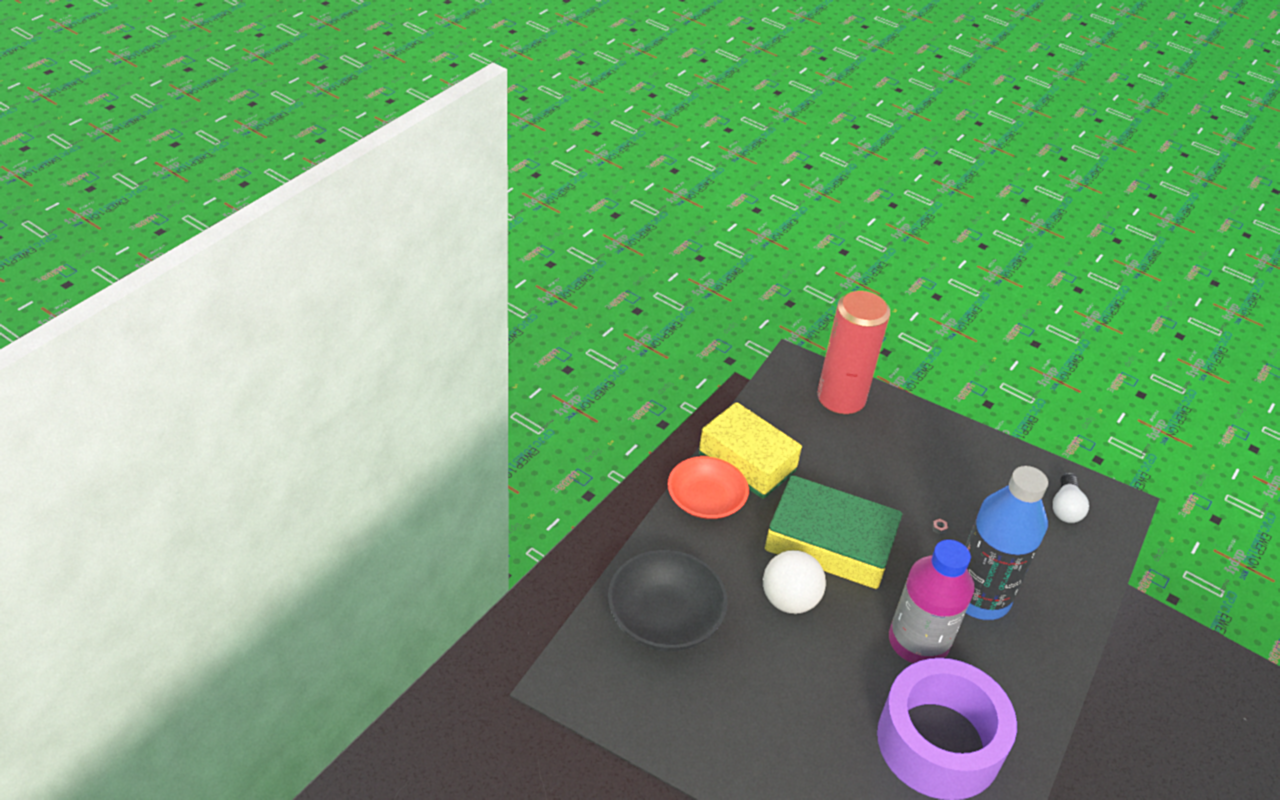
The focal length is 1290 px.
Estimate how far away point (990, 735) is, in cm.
108.6
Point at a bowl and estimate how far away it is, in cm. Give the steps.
Position in the image: (708, 487)
Opposite edges: (669, 488), (748, 488)
Apparent size = 748 - 669 = 79 px
Physical size ≈ 7.8 cm
Distance from the camera = focal length × physical size / apparent size = 1290 × 7.8 / 79 = 127.4 cm
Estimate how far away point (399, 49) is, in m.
3.28
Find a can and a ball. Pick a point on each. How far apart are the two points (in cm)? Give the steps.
Can: at (853, 351), depth ≈ 131.1 cm
Ball: at (794, 582), depth ≈ 115.2 cm
Difference across the image ≈ 22.7 cm
Depth difference = 131.1 - 115.2 = 15.9 cm
Total distance = √(difference across the image² + depth difference²) = √(22.7² + 15.9²) = 27.7 cm
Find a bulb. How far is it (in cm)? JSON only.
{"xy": [1070, 500], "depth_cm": 127.1}
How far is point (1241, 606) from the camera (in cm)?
220.0
